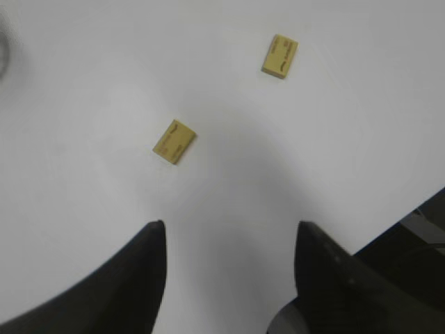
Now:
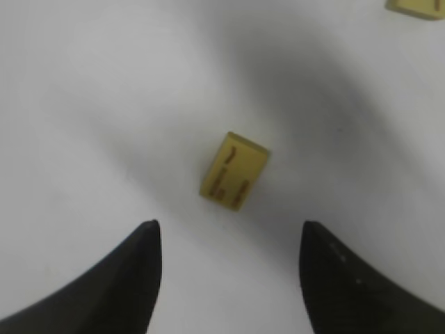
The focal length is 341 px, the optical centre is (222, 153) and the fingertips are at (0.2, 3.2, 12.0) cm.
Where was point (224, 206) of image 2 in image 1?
[166, 159]
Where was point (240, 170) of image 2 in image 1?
[178, 138]
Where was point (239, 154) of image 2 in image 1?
[179, 129]
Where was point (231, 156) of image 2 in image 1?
[174, 129]
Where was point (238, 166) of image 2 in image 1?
[177, 135]
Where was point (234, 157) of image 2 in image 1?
[176, 130]
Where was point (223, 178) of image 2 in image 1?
[167, 142]
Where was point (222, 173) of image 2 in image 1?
[167, 138]
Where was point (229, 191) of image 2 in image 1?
[170, 150]
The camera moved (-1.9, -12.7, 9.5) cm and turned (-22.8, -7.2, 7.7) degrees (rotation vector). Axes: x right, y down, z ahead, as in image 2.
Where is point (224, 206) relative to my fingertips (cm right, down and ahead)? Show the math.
Match in image 1: (166, 159)
Lens distortion: small
Without the rotation = (166, 159) rotated by (22.8, 7.2, -7.7) degrees = (199, 23)
Disparity in y = 23 - 206 = -183 px
Pixels from centre = 23 - 153 = -130 px
Depth = (focal length * move down - pixels from centre * move ahead) / disparity = (341 * (-12.7) - (-130) * 9.5) / (-183) = (-4330.7 - (-1235)) / (-183) = -3095.7 / (-183) = 16.9 cm
Right of the camera = (x - centre x) * depth / focal length = (224 - 222) * 16.9 / 341 = 0.1 cm
Down from the camera = (y - centre y) * depth / focal length = (206 - 153) * 16.9 / 341 = 2.6 cm
Offset = (right, down, depth) - fingertips = (0.1, 2.6, 16.9) - (0.2, 3.2, 12.0) = (-0.1, -0.6, 4.9) cm
Between the fingers? no
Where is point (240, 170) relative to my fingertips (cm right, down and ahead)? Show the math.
Match in image 1: (178, 138)
Lens distortion: small
Without the rotation = (178, 138) rotated by (22.8, 7.2, -7.7) degrees = (208, -3)
Disparity in y = -3 - 170 = -173 px
Pixels from centre = -3 - 153 = -156 px
Depth = (focal length * move down - pixels from centre * move ahead) / disparity = (341 * (-12.7) - (-156) * 9.5) / (-173) = (-4330.7 - (-1482)) / (-173) = -2848.7 / (-173) = 16.5 cm
Right of the camera = (x - centre x) * depth / focal length = (240 - 222) * 16.5 / 341 = 0.9 cm
Down from the camera = (y - centre y) * depth / focal length = (170 - 153) * 16.5 / 341 = 0.8 cm
Offset = (right, down, depth) - fingertips = (0.9, 0.8, 16.5) - (0.2, 3.2, 12.0) = (0.7, -2.4, 4.5) cm
Between the fingers? no
